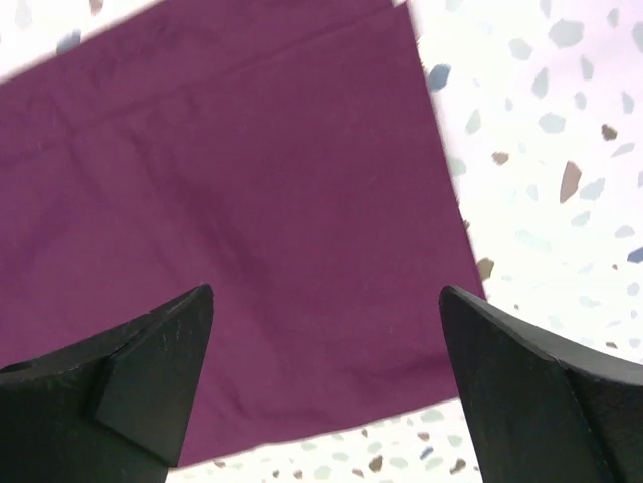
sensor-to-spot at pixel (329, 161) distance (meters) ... 0.257
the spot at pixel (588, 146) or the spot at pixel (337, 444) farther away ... spot at pixel (337, 444)
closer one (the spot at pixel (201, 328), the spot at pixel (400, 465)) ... spot at pixel (201, 328)
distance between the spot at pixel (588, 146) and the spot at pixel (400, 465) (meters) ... 0.297
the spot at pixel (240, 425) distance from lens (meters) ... 0.336
